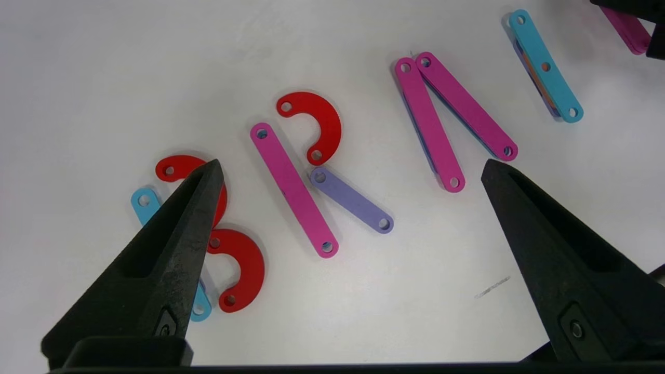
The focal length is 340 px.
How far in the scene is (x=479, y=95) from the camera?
0.318 metres

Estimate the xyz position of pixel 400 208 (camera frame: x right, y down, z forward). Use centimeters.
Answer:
(6.5, 2.2, 30.7)

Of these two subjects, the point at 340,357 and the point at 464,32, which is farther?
the point at 464,32

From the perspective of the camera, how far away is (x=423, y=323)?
1.001ft

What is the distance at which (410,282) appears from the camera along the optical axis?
12.04 inches

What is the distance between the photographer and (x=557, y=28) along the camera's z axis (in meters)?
0.328

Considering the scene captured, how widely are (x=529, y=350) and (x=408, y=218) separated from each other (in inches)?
6.72

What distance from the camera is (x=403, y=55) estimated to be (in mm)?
313

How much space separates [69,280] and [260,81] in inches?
9.21

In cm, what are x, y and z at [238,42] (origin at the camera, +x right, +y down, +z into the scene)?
(-8.2, -12.7, 29.9)

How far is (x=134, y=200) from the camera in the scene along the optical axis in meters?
0.276

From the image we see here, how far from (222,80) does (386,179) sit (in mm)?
172

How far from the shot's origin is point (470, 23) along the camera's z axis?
32.0 centimetres

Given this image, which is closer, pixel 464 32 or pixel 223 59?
pixel 223 59

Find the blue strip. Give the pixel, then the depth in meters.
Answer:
(546, 64), 0.317 meters

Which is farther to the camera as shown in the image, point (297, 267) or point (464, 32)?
point (464, 32)

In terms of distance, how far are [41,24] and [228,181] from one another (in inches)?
8.20

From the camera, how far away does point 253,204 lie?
295 millimetres
